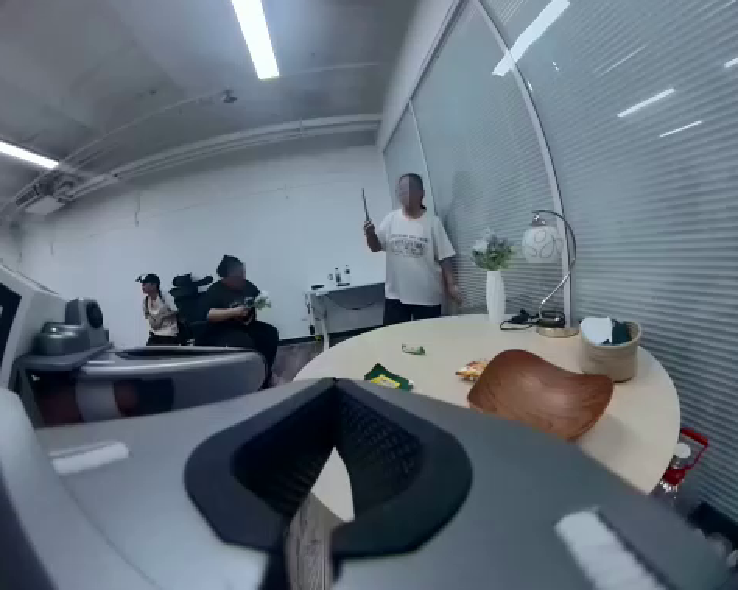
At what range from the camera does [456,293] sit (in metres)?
1.71

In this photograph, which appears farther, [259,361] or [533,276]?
[533,276]

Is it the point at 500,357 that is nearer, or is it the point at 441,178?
the point at 500,357

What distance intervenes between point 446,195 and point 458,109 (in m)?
0.59

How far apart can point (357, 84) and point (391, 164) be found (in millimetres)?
1037

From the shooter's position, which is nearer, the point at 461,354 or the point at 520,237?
the point at 461,354

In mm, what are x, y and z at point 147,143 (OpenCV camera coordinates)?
(-2933, -1953, 1928)

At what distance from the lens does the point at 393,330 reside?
1.03 metres

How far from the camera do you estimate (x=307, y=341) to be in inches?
118.39

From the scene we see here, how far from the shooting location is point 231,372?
0.12 meters

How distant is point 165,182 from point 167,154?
59.8 cm

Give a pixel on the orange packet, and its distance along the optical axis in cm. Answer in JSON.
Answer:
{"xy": [470, 372], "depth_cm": 54.1}

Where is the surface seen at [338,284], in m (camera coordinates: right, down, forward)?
(-0.372, -0.132, 2.891)

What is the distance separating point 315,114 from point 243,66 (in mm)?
1155

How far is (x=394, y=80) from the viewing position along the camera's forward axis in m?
1.75

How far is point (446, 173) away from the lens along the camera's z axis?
1.51 m

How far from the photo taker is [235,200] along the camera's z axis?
8.814 ft

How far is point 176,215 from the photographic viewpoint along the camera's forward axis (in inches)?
101.14

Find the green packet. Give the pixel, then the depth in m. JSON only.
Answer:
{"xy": [385, 379], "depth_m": 0.593}

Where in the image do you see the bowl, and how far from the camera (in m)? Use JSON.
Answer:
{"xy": [541, 396], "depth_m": 0.388}
